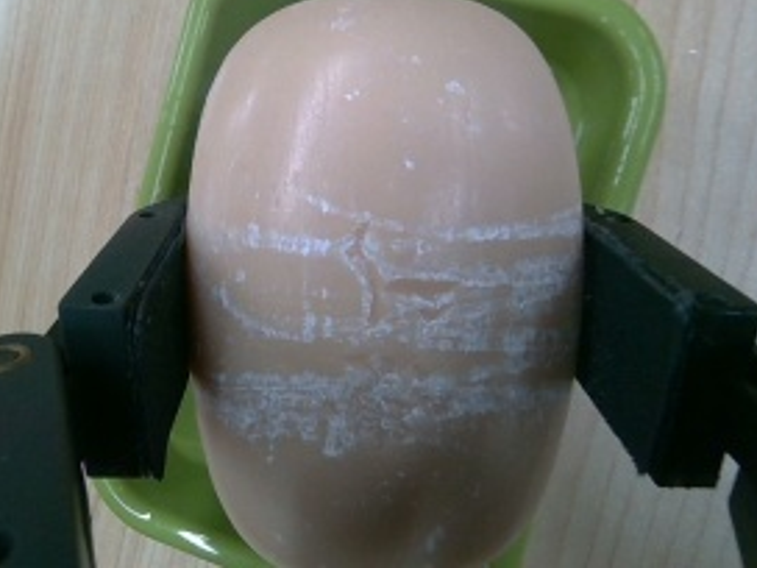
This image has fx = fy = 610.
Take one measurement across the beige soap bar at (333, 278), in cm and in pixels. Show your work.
Real size ≈ 4.7 cm
Endpoints: (193, 278), (577, 278)
Apparent size = 577 - 193 = 384 px
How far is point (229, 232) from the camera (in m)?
0.07
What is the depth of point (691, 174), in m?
0.13
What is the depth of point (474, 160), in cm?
6.6
